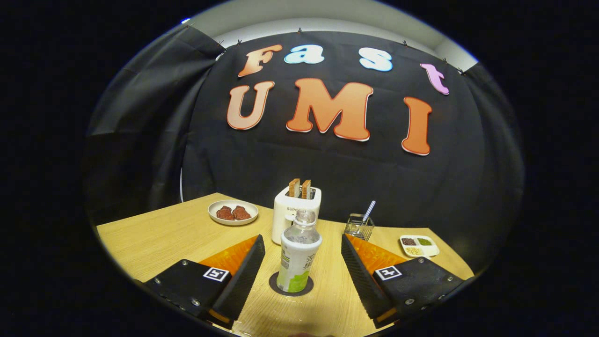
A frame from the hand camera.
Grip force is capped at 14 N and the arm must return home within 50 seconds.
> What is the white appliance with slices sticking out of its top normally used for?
It is normally used for toasting bread.
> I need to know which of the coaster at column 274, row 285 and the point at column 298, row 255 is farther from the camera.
The coaster is deeper.
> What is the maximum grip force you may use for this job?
The maximum grip force is 14 N.
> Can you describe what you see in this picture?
Your two gripper fingers are either side of a cup with a clear lid on a wooden table, with a plate of brown food, a toaster, a wire basket and a sectioned dish around it, and large colourful letters on a black backdrop.
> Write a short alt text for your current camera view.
A robot gripper faces a wooden table set with food and kitchen items in front of a black curtain.
